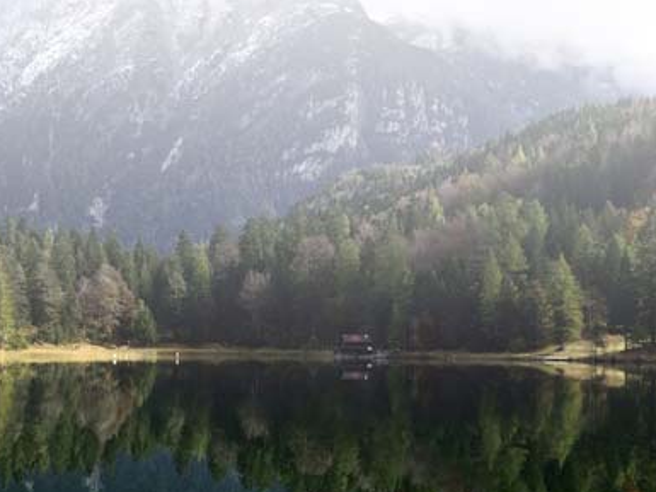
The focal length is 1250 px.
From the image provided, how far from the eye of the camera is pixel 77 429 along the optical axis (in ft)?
136

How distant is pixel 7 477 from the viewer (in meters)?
28.6

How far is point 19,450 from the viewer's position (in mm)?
34139

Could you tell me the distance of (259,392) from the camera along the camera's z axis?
6764 centimetres

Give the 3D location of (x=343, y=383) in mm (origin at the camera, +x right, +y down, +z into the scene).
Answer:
(617, 8623, 77089)

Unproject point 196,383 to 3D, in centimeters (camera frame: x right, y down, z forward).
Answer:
(-837, 857, 7597)

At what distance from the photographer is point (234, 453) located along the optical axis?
36.0 metres

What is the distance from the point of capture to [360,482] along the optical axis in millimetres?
29166

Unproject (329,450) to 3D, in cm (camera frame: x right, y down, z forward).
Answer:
(-10, 597, 3604)

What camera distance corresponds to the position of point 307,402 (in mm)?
57873

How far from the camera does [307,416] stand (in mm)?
49113

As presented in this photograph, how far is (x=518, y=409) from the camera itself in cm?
4958

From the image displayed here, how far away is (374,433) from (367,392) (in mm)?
25531
